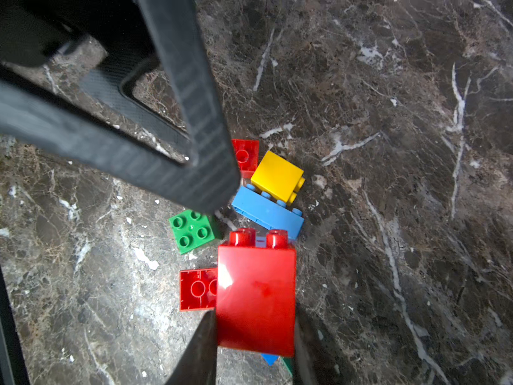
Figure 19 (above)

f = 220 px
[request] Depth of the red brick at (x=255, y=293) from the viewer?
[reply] about 8.4 cm
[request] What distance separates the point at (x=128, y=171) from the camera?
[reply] about 5.3 cm
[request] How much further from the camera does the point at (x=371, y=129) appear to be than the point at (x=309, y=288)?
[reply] about 3.6 cm
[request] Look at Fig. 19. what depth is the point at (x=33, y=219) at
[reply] about 22.3 cm
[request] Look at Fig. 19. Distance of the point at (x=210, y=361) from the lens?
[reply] about 7.7 cm
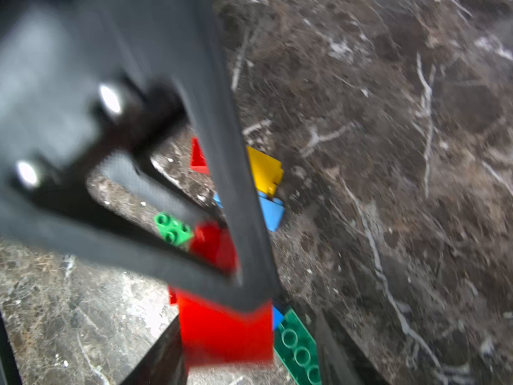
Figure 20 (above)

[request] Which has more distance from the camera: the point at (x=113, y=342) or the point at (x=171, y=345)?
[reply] the point at (x=113, y=342)
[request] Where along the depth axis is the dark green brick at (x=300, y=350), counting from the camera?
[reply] about 18.1 cm
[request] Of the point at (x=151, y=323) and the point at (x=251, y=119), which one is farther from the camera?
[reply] the point at (x=251, y=119)
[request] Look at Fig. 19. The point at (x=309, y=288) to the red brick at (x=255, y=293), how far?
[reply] about 14.2 cm
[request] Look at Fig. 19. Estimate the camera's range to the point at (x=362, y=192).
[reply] about 22.7 cm
